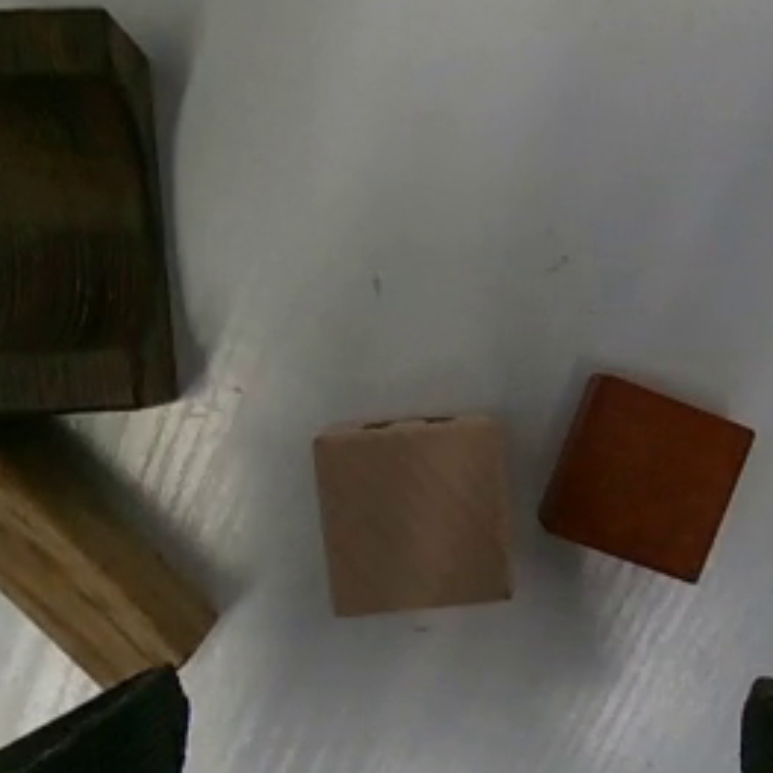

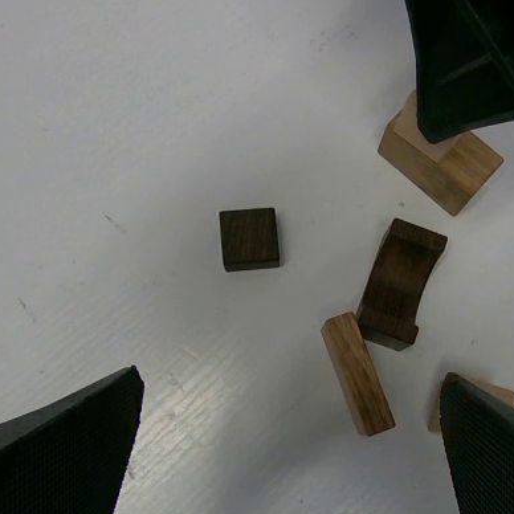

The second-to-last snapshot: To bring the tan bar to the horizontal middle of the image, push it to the right.
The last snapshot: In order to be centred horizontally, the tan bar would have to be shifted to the left.
